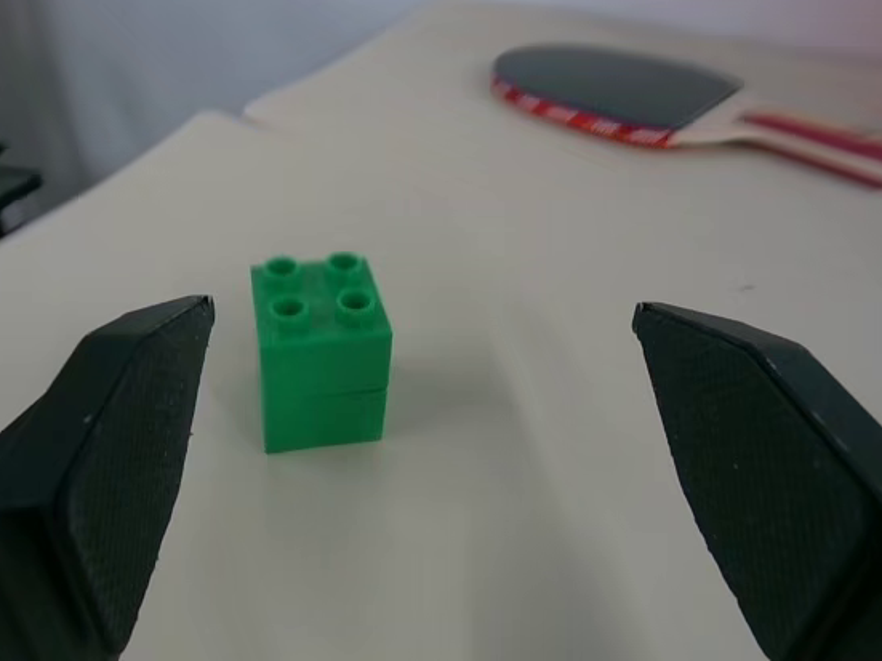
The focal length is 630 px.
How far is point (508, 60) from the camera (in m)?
0.422
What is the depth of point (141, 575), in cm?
7.3
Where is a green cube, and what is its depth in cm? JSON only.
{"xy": [324, 351], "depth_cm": 13.8}
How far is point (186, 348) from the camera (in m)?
0.090
